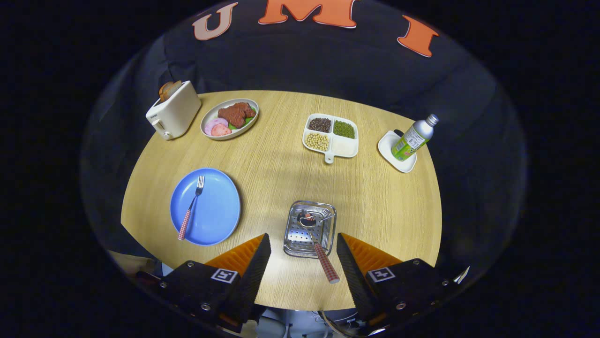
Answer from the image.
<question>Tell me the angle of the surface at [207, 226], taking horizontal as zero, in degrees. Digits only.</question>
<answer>2</answer>
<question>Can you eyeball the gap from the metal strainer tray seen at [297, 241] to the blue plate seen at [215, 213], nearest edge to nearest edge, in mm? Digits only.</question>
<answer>104</answer>
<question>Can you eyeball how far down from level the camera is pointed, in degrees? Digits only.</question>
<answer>63</answer>
